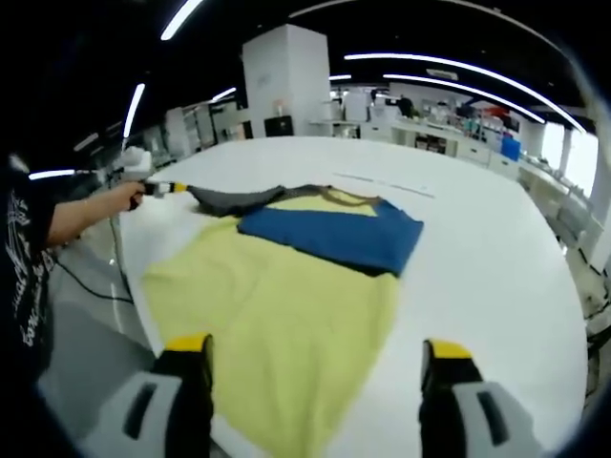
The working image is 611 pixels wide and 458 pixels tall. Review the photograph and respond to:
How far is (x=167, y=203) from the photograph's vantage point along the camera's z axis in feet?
1.807

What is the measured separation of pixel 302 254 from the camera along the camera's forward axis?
28.5 cm

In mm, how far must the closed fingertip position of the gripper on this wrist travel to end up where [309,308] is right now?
91

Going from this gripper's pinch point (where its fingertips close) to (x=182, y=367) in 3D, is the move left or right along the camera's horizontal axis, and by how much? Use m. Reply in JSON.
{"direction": "left", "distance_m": 0.070}

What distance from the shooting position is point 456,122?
3.518 metres

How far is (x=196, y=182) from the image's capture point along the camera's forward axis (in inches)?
26.65

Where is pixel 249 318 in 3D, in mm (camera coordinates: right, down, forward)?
(-73, 84, 210)

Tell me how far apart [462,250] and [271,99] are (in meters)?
3.387

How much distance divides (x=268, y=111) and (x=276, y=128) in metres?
0.595

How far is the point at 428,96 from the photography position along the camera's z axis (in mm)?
3863

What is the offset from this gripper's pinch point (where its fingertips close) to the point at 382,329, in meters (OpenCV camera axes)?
(0.058, 0.031, 0.055)

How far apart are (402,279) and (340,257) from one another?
0.294 ft

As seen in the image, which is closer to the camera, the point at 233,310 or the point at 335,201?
the point at 233,310

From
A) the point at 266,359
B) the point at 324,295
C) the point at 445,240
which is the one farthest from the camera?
the point at 445,240

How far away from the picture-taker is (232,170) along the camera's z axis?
718 mm

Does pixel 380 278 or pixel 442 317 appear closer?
pixel 442 317

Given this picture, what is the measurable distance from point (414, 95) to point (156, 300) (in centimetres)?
663.1

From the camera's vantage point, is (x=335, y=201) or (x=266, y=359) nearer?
(x=266, y=359)

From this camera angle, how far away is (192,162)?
3.618 ft

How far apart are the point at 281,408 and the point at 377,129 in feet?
8.391

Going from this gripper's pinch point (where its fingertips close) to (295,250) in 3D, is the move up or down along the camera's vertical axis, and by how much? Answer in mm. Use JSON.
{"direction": "up", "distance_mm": 47}

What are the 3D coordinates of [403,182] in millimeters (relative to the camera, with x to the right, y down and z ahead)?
(241, -167, 486)

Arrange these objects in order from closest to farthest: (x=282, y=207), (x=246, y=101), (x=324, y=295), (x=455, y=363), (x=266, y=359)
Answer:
(x=455, y=363) → (x=266, y=359) → (x=324, y=295) → (x=282, y=207) → (x=246, y=101)

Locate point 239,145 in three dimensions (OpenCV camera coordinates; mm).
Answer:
(-542, -719, 1257)

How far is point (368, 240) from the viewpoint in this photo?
0.292 metres

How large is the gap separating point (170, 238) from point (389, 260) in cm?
44.4

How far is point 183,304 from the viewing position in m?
0.230
